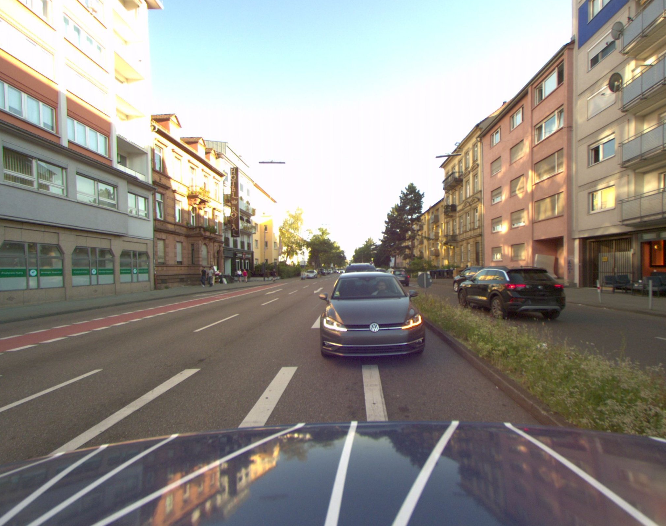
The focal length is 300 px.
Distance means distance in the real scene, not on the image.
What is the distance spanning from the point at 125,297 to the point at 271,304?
11403mm

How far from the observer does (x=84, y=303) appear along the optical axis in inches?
664

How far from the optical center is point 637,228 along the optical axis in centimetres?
1376

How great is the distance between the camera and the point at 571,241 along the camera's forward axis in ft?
59.2

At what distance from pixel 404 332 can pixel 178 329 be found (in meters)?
7.60

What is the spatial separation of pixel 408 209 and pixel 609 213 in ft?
105

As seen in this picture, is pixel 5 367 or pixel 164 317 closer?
pixel 5 367

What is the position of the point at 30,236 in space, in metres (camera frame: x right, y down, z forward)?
(-14.54, -1.25, 15.64)

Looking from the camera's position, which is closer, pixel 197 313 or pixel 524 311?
pixel 524 311

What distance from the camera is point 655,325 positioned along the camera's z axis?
7.86 metres

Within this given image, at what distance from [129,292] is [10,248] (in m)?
7.20

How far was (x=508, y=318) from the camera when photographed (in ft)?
25.3

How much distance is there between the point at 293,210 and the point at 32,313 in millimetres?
46092

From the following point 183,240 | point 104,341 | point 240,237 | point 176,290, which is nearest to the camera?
point 104,341

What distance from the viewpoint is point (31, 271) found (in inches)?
616

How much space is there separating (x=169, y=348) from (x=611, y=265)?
21719 millimetres

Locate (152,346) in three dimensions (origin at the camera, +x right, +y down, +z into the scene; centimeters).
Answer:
(-422, 197, 731)

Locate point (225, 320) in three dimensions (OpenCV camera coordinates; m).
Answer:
(-3.70, 2.01, 10.64)

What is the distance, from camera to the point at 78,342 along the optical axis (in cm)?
810

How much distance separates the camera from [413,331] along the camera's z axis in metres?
4.71

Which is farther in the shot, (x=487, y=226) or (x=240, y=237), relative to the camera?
(x=240, y=237)

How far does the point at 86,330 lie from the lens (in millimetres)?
9891

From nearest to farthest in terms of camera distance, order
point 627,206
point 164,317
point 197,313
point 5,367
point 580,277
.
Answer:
point 5,367
point 164,317
point 197,313
point 627,206
point 580,277
